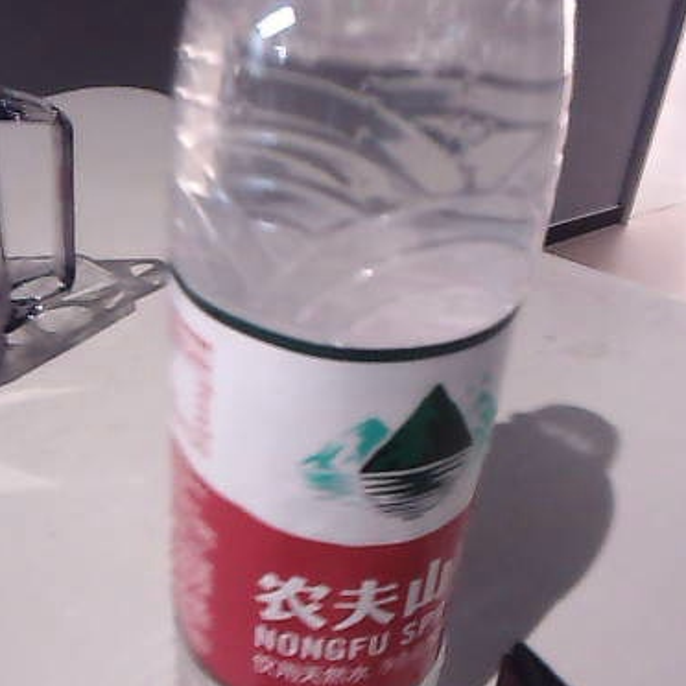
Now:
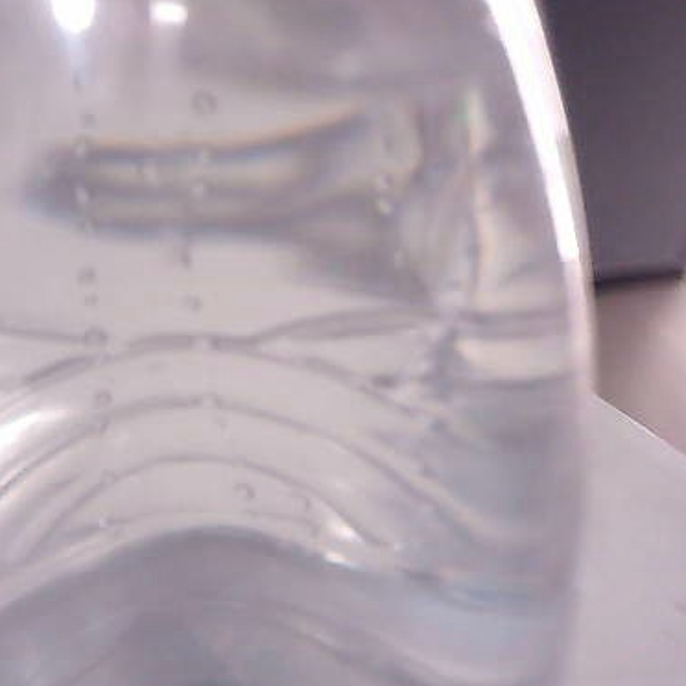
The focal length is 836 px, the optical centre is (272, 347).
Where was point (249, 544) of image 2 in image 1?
hidden
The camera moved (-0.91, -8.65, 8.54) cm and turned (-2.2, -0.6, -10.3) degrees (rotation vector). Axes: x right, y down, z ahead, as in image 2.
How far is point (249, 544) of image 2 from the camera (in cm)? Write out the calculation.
In image 1: hidden, so can't triangulate
Estimated depth: about 26.8 cm
